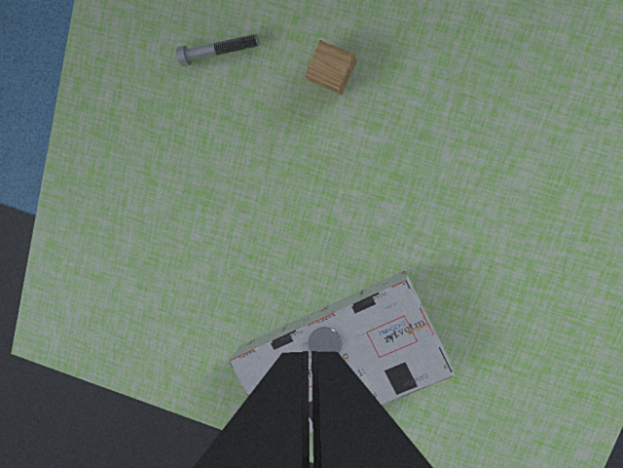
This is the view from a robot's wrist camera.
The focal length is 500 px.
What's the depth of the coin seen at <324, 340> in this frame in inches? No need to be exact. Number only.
12
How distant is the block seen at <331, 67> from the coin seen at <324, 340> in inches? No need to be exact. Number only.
7
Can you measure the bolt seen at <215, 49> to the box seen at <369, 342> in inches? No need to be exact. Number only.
8
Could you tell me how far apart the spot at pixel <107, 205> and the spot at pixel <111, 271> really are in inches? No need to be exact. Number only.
2
